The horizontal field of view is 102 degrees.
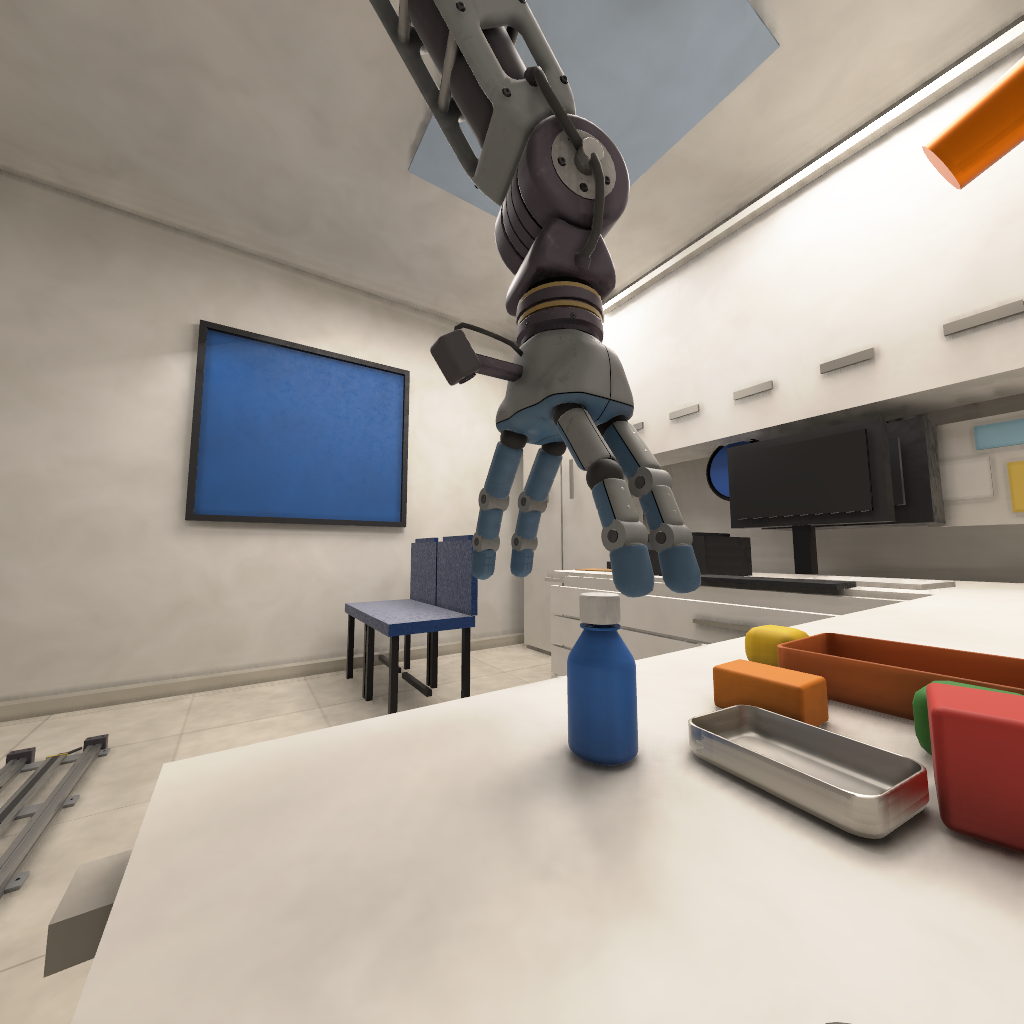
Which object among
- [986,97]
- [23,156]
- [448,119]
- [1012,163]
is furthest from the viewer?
[23,156]

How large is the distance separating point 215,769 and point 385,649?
3303 mm

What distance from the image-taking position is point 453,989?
0.109 meters

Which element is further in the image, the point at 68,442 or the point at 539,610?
the point at 539,610

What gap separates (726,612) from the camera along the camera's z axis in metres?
1.399

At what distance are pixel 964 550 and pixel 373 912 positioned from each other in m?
2.495

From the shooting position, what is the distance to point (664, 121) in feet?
6.600

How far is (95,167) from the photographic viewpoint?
230.7 centimetres

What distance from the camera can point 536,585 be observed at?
3.512m

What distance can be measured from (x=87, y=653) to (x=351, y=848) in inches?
129.59

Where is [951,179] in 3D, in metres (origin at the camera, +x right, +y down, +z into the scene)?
(0.419, -0.317, 0.392)

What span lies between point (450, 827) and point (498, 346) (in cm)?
432.2

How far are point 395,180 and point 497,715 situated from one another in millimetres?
3021

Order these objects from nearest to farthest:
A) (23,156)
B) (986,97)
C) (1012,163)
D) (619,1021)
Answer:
(619,1021) < (986,97) < (1012,163) < (23,156)

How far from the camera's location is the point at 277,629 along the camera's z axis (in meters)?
2.874

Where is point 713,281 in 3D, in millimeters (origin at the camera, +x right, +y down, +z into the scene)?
(1108, -1267, 2264)

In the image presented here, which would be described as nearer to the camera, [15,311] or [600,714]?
[600,714]

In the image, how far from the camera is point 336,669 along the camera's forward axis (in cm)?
295.1

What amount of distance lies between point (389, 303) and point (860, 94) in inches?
122.94

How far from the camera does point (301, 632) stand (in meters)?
2.954

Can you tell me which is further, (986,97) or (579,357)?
(986,97)

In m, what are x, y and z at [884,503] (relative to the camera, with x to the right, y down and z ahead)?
(1.322, -0.030, 1.461)

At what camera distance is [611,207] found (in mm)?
264
